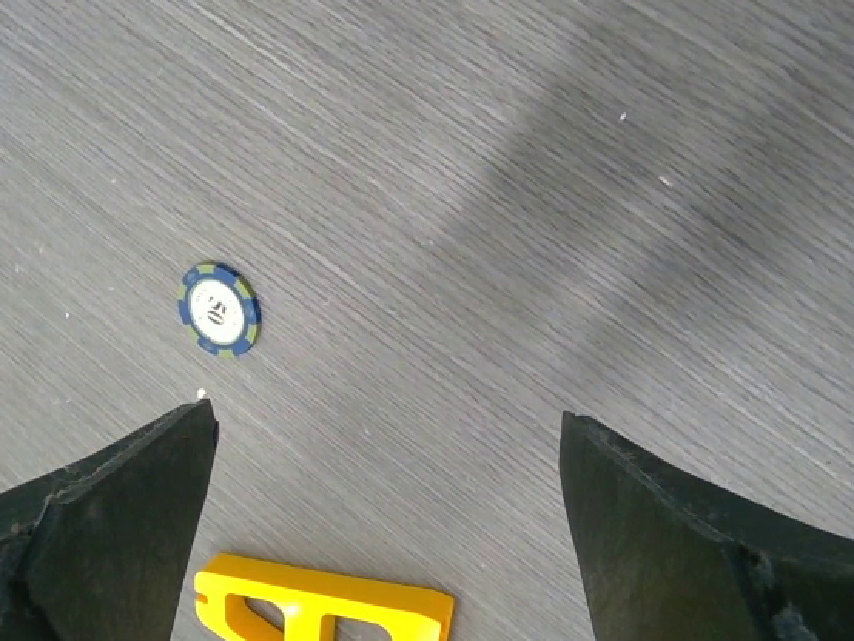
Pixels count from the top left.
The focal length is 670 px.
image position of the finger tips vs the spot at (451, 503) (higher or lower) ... higher
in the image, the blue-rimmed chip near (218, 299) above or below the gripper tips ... above
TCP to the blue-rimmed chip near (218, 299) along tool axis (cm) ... 10
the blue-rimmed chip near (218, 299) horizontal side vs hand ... left
